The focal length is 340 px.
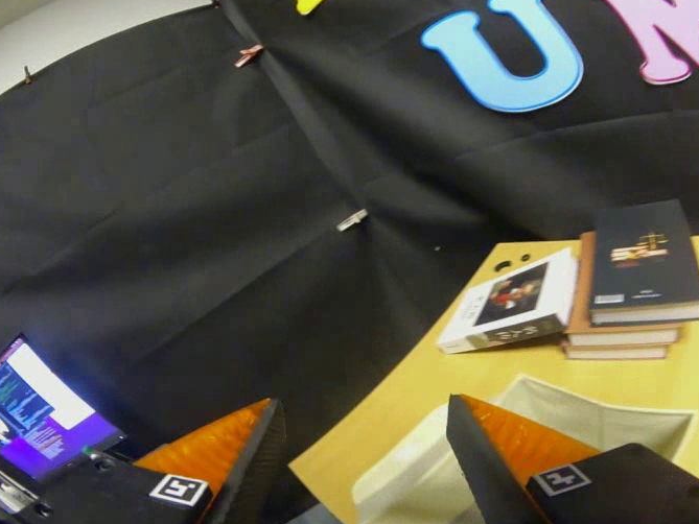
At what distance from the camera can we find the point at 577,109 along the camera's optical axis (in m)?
0.518

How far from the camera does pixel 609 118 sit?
47.8 centimetres

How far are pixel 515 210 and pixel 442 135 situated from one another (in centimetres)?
28.5

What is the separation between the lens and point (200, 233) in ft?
2.836

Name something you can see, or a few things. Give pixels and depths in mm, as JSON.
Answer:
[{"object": "white-covered book", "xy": [511, 304], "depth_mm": 508}, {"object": "cream fabric storage box", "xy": [418, 491], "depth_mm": 224}]

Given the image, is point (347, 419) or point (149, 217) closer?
point (347, 419)

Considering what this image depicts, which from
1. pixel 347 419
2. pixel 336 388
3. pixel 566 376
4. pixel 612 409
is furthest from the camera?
pixel 336 388

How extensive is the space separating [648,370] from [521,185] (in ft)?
1.867

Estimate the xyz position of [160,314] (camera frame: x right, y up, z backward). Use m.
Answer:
(-0.496, -0.156, -0.793)

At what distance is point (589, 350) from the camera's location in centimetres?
39.0

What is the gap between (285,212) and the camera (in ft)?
3.215

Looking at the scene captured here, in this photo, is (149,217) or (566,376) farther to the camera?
(149,217)

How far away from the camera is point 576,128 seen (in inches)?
21.63

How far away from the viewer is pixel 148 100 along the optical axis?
2.627 feet

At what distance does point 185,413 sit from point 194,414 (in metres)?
0.027

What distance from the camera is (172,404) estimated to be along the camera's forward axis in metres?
0.773

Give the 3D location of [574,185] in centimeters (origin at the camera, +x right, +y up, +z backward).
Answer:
(50.5, 20.1, -63.9)

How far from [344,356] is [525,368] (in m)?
0.637
